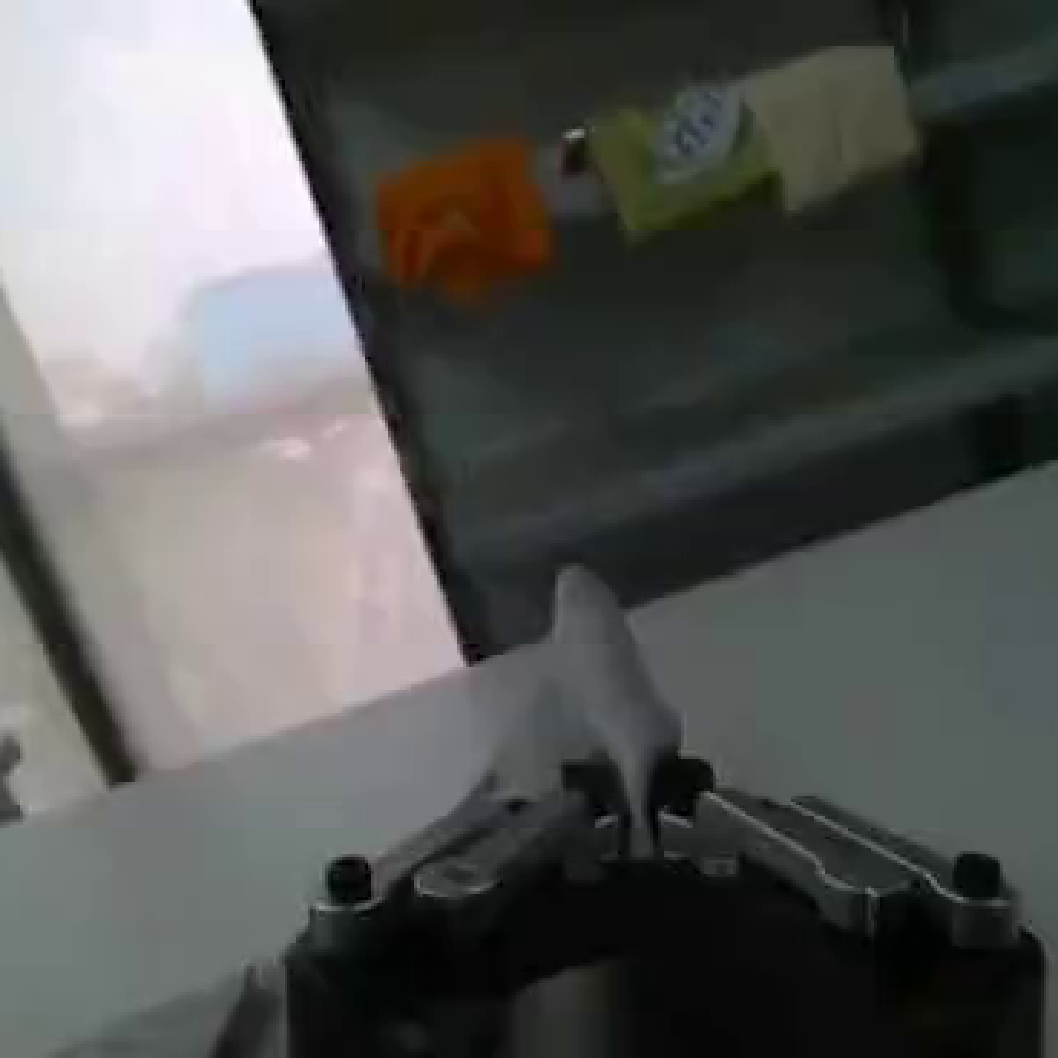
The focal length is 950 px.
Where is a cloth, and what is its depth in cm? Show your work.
Location: (461, 211)
Endpoints: (384, 243), (544, 206)
Span in pixels = sqrt((544 - 384)^2 + (243 - 206)^2) = 164 px
Physical span ≈ 18.3 cm
Distance = focal length * physical span / span in pixels = 950 * 18.3 / 164 = 106.0 cm
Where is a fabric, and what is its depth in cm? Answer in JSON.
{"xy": [832, 104], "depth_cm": 110.9}
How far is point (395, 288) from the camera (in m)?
1.409
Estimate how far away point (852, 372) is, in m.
1.406
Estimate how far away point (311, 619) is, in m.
1.716
